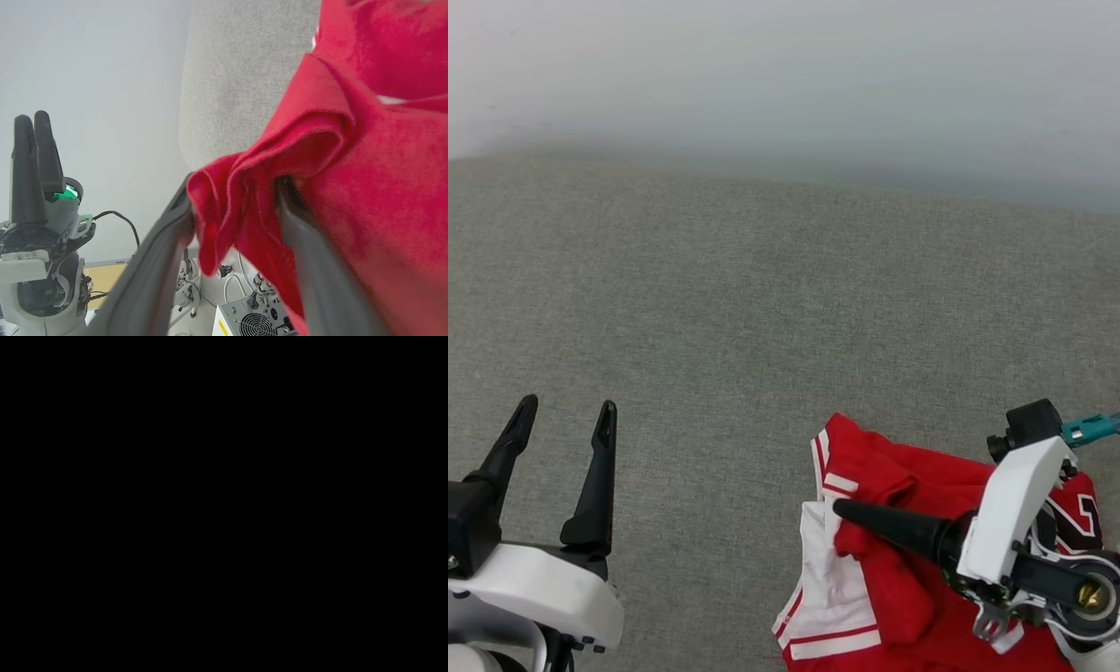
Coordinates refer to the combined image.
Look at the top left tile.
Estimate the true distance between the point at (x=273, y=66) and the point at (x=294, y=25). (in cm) Around 3.5 cm.
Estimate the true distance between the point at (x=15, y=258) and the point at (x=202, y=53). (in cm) Around 34.0 cm.
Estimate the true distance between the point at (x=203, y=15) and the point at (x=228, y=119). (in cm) Around 21.8 cm.
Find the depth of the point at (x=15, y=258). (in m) It's roughly 0.187 m from the lens.
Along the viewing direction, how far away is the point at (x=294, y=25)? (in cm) 17.4 cm.
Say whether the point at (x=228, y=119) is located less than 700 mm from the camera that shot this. yes
